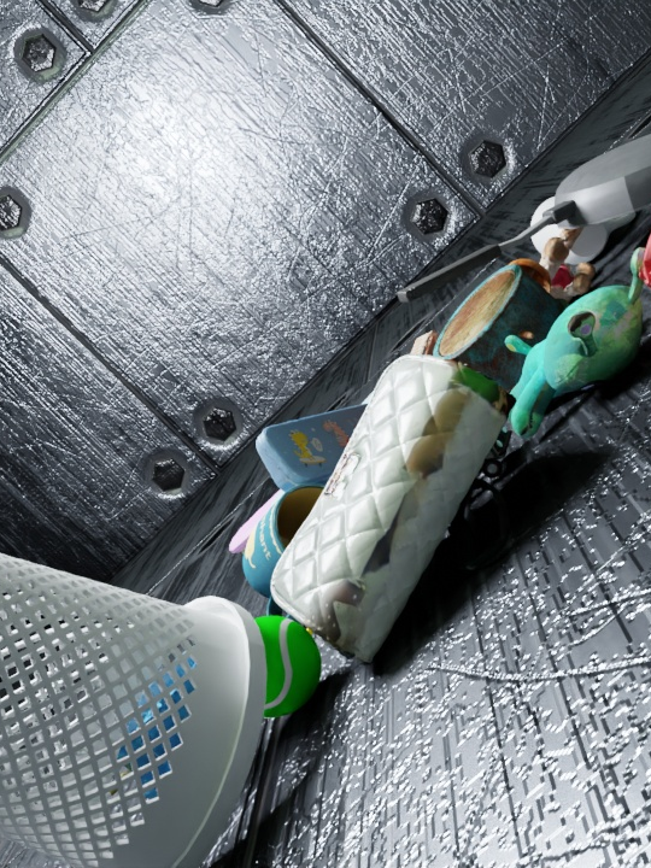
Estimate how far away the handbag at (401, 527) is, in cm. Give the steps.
Endpoints: (465, 366), (316, 636)
Physical size ≈ 20.1 cm
Size in pixels = √((465 - 316)² + (636 - 366)²) = 308 px
Focal length ≈ 1110 px
Depth = focal length × physical size / size in pixels = 1110 × 20.1 / 308 = 72.4 cm
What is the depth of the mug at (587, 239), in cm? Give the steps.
Endpoints: (536, 207), (629, 223)
Physical size ≈ 10.0 cm
Size in pixels = √((629 - 536)² + (223 - 207)²) = 94 px
Depth = focal length × physical size / size in pixels = 1110 × 10.0 / 94 = 118.1 cm
